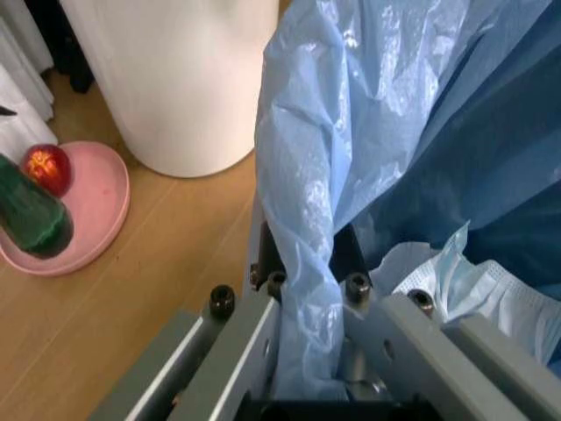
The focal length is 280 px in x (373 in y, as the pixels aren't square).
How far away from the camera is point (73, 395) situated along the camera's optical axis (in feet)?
1.35

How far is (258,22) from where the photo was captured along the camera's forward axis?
1.398ft

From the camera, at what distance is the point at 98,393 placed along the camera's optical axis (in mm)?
414

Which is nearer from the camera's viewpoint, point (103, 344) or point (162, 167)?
point (103, 344)

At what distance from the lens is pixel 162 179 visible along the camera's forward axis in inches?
22.40

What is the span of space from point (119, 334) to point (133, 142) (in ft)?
0.86

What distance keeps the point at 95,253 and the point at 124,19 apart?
29.2 cm

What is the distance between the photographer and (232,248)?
0.52 meters

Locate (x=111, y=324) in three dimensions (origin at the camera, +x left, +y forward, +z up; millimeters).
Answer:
(268, 453, -136)

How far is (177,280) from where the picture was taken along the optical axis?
490 millimetres

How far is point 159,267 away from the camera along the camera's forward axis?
1.627 feet

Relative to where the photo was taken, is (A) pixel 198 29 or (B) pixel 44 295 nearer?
(A) pixel 198 29

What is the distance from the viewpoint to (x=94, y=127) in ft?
2.00

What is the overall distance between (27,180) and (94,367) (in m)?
0.23

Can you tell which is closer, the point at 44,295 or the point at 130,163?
the point at 44,295

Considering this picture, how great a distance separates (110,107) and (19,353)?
32.6cm

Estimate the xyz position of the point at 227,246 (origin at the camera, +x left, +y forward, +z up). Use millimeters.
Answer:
(94, 523, -48)

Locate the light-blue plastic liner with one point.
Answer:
(351, 158)
